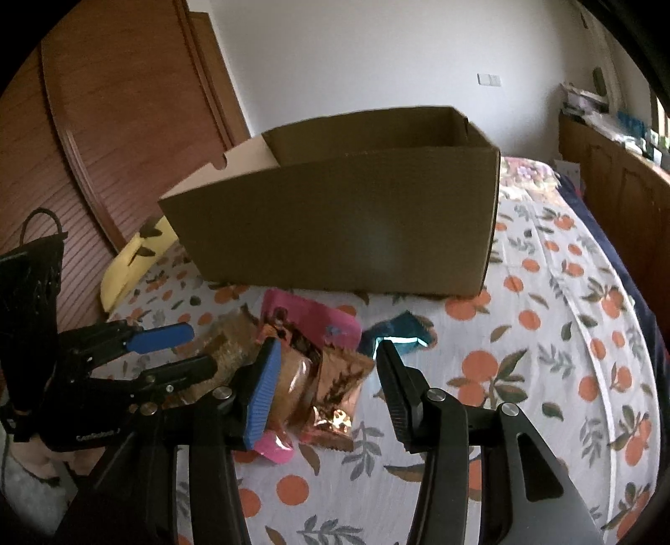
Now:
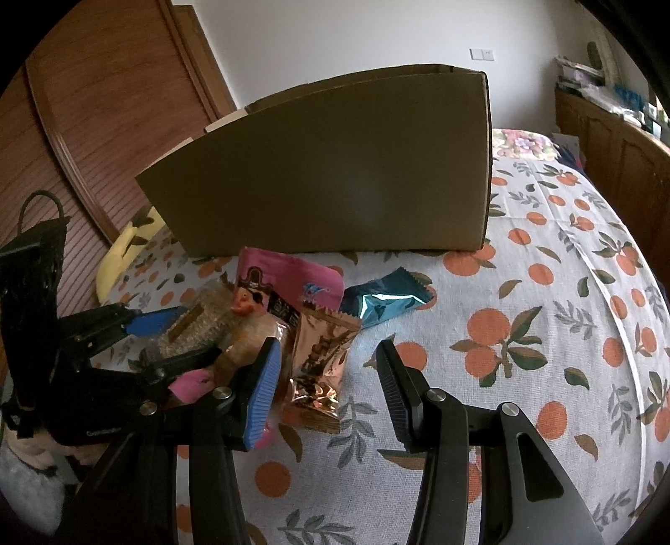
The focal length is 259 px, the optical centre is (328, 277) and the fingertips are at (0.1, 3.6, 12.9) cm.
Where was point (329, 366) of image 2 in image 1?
[346, 397]
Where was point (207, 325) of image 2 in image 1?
[231, 355]
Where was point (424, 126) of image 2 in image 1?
[439, 193]
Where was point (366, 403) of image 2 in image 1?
[375, 428]
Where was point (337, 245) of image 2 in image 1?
[351, 286]
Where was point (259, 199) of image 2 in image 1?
[282, 240]
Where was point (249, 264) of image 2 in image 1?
[275, 304]
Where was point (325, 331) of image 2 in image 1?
[344, 368]
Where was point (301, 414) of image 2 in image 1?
[320, 436]
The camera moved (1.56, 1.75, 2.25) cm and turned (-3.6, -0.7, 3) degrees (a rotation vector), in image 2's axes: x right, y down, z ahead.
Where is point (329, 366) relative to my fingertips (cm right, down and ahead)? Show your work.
In image 1: (346, 397)
Lens distortion: too large to triangulate
Depth by eye ≈ 12.2 cm
Right of the camera ≈ 0.1 cm
Down from the camera ≈ 4.4 cm
From the fingertips = (right, down, depth) - fingertips = (0.1, 4.4, 12.2) - (0.1, 3.6, 12.9) = (0.0, 0.8, -0.7) cm
Between the fingers? yes
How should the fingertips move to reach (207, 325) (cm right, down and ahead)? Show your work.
In image 1: (231, 355)
Lens distortion: too large to triangulate
Depth by eye ≈ 16.6 cm
Right of the camera ≈ -8.5 cm
Down from the camera ≈ 3.4 cm
From the fingertips = (right, down, depth) - fingertips = (-8.5, 3.4, 16.6) - (0.1, 3.6, 12.9) = (-8.6, -0.2, 3.7) cm
Between the fingers? no
